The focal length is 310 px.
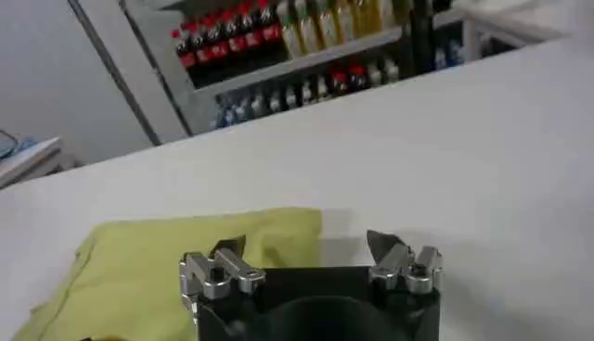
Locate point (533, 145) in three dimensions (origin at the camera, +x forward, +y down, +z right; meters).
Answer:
(0.297, -0.030, 0.227)

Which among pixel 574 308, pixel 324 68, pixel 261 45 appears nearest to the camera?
pixel 574 308

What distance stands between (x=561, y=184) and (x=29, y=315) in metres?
0.518

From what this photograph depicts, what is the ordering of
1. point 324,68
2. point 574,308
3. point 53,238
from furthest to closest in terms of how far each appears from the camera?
point 324,68
point 53,238
point 574,308

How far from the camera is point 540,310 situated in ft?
0.585

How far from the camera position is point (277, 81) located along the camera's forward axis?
1472 mm

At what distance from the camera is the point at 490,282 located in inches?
7.91

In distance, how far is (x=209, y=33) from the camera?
1.196 meters

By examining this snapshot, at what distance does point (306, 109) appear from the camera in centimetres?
55.7

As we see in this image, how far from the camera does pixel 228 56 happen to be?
123.7 cm

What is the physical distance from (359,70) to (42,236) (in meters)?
1.127

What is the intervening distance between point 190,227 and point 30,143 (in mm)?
1130

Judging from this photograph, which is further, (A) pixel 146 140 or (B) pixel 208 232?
(A) pixel 146 140

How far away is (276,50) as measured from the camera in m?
1.234

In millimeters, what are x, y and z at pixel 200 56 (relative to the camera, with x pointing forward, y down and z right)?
(1232, -481, -405)

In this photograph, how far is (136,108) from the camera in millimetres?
2004

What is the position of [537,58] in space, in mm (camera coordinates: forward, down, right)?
(447, -173, 349)

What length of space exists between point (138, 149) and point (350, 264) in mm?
2282

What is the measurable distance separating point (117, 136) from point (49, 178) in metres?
1.622

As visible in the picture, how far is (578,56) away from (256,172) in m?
0.468

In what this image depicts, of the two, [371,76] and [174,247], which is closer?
[174,247]

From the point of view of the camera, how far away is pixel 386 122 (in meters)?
0.426

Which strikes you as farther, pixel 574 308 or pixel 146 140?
pixel 146 140
